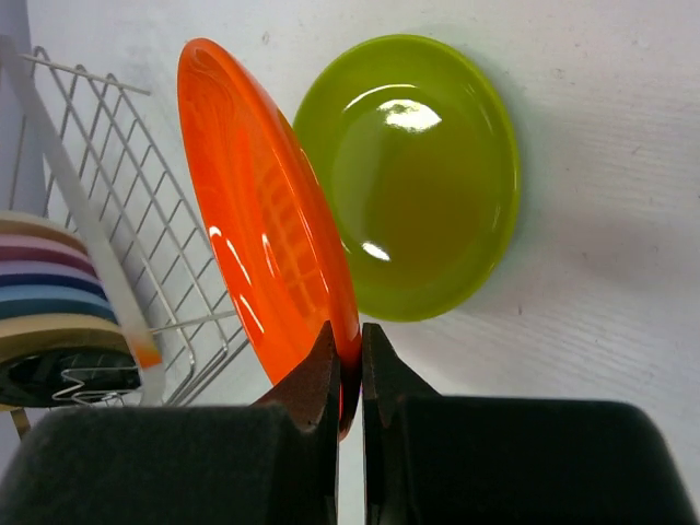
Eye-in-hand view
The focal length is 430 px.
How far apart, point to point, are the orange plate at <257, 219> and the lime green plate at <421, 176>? 8.8 cm
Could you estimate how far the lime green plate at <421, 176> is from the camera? 22.6 cm
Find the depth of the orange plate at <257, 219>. 20.1 cm
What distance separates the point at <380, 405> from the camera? 7.7 cm
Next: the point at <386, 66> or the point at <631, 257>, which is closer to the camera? the point at <631, 257>
